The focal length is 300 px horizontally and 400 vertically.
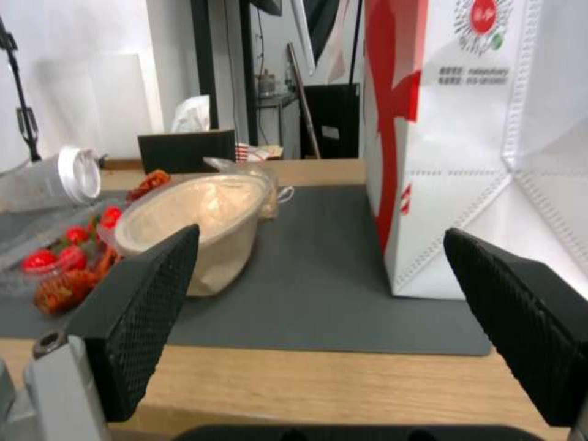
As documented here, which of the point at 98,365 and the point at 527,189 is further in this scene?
the point at 527,189

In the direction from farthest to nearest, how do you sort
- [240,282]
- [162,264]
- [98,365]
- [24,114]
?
[24,114] > [240,282] > [162,264] > [98,365]

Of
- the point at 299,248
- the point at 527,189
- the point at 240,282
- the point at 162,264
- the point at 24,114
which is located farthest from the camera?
the point at 24,114

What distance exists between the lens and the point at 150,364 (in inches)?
3.34

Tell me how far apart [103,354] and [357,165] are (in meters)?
0.713

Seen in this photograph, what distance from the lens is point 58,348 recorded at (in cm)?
6.5

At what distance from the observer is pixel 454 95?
246 mm

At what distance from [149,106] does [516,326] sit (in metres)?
0.919

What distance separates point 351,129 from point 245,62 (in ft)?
5.006

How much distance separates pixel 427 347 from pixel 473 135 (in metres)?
0.139

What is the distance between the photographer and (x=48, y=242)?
1.341 feet

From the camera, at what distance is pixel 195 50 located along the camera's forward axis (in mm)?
931

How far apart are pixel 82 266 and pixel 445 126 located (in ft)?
1.335

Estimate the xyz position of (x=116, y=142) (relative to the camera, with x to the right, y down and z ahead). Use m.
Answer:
(-0.522, -0.167, 0.861)

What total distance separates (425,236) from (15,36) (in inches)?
46.32

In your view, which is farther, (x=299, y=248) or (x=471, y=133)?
(x=299, y=248)

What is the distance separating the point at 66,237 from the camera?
40.6cm

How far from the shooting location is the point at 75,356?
0.065m

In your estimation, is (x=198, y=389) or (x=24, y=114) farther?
(x=24, y=114)

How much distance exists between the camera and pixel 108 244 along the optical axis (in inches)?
14.21

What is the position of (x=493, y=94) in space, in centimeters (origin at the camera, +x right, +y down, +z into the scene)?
(16.4, -7.7, 24.3)

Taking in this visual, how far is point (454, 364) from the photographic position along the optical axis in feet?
0.733

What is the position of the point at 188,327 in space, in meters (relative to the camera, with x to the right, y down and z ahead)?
(-0.100, 0.077, 0.278)
